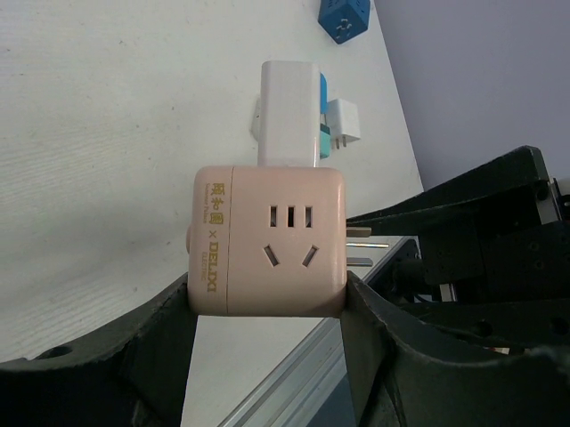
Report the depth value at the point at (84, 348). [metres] 0.07
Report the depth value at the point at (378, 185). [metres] 0.63
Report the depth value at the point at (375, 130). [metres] 0.65
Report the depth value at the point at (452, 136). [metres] 0.77
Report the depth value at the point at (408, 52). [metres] 0.76
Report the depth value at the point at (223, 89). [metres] 0.39
